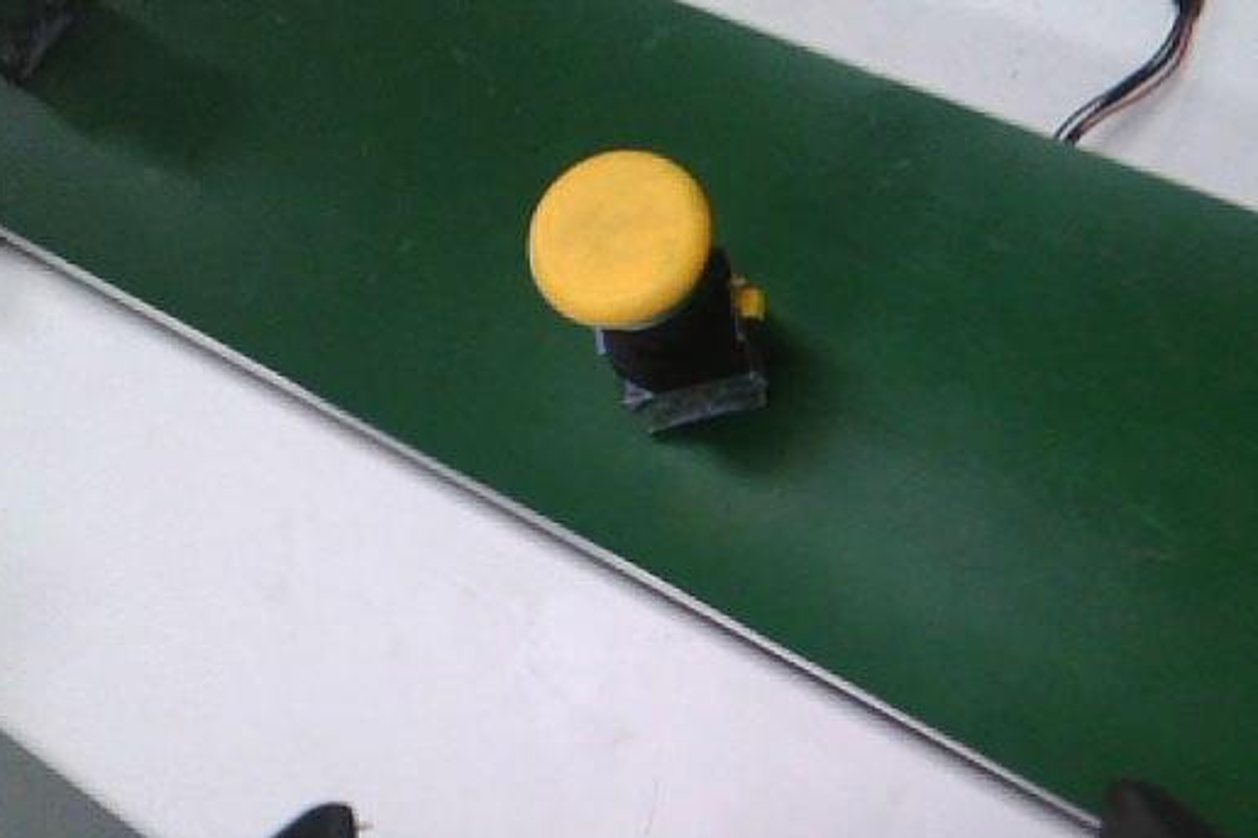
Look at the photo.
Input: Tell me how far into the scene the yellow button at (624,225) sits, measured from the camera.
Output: 227 mm
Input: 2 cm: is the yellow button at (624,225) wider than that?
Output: Yes
